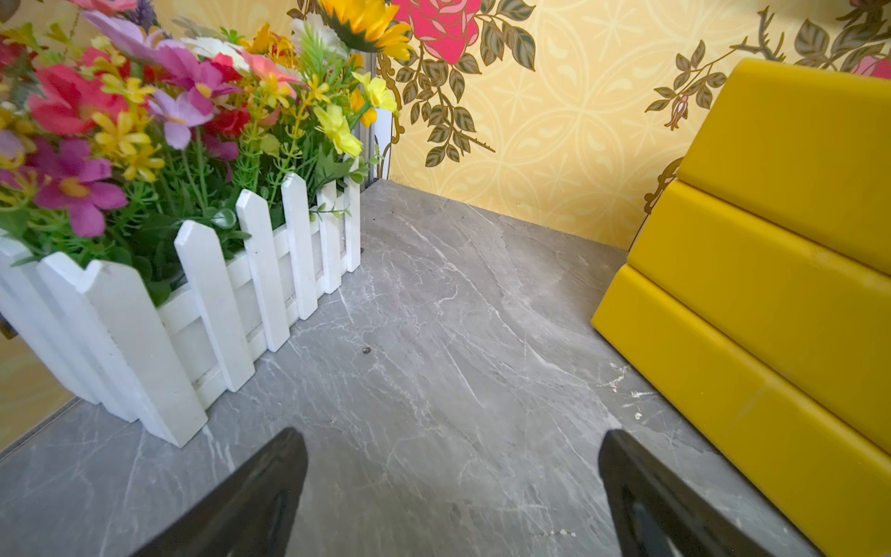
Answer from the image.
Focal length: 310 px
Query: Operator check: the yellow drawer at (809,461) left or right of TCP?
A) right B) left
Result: A
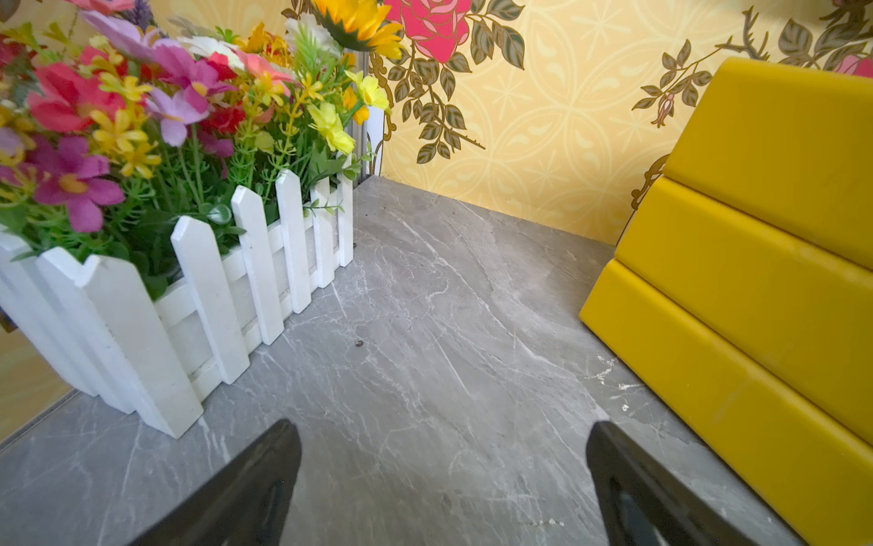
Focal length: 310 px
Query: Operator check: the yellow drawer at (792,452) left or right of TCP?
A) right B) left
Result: A
